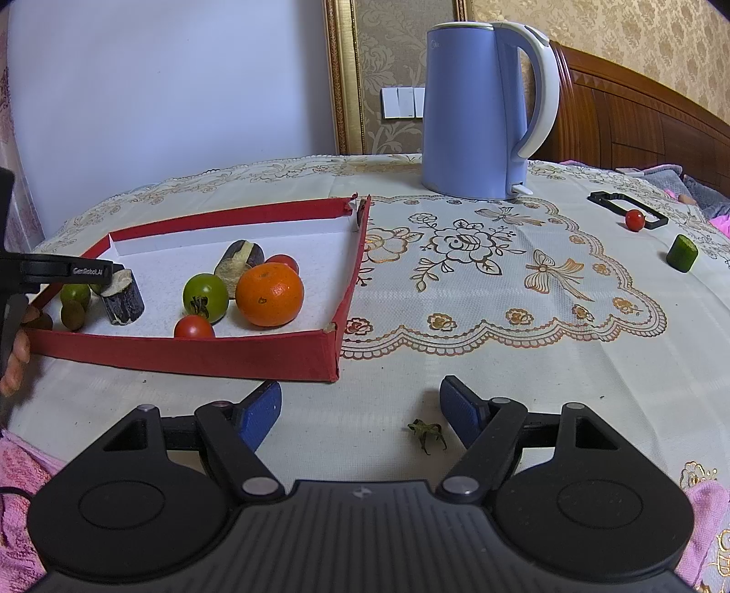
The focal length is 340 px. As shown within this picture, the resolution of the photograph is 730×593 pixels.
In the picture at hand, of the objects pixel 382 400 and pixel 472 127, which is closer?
pixel 382 400

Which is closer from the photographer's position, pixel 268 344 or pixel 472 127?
pixel 268 344

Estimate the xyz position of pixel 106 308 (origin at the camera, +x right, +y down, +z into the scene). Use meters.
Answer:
(-0.204, 0.003, 0.219)

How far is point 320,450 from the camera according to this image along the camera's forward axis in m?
0.14

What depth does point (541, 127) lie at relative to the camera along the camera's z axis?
0.998ft

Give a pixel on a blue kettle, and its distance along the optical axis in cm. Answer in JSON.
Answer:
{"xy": [479, 109], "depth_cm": 33.4}

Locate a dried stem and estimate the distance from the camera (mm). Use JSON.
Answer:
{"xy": [427, 434], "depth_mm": 146}

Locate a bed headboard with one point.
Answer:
(639, 122)

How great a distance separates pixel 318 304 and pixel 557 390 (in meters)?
0.16

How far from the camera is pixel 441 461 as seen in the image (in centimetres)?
13.4

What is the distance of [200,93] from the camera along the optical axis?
0.79 metres

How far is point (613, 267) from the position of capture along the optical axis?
0.25m

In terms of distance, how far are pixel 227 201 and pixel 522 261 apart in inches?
16.00

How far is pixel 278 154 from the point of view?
36.78 inches

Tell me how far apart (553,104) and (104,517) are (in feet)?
1.42

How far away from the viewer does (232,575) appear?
3.4cm

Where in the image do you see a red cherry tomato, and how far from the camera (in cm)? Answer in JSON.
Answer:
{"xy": [634, 219], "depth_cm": 30.4}

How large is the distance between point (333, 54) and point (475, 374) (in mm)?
880

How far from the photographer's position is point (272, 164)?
641 millimetres

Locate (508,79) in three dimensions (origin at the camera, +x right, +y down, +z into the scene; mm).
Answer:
(173, -264, 308)

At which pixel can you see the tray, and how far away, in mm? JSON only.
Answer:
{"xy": [192, 354], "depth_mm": 169}

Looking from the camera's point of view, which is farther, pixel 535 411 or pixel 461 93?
pixel 461 93
